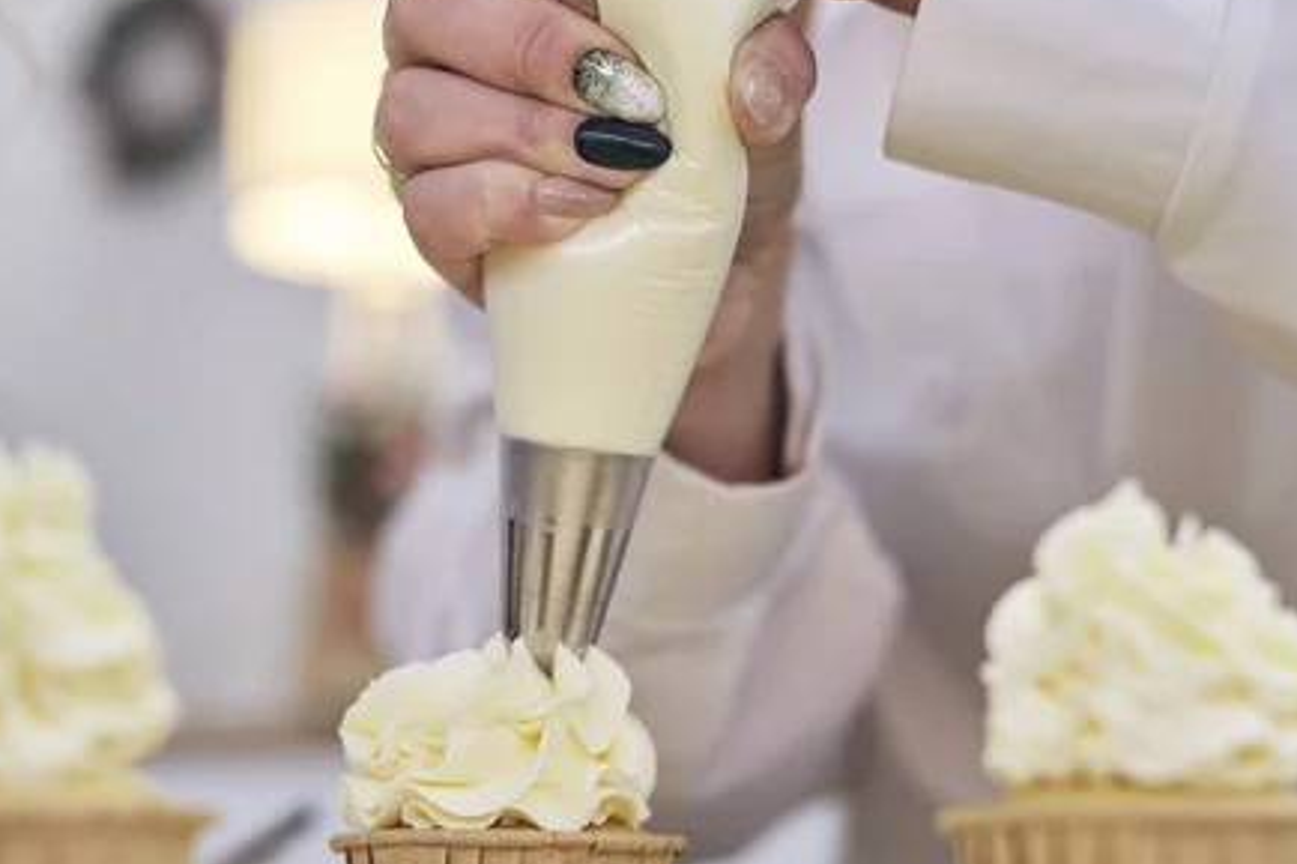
the white sleeve at (679, 611) depth value	831 millimetres
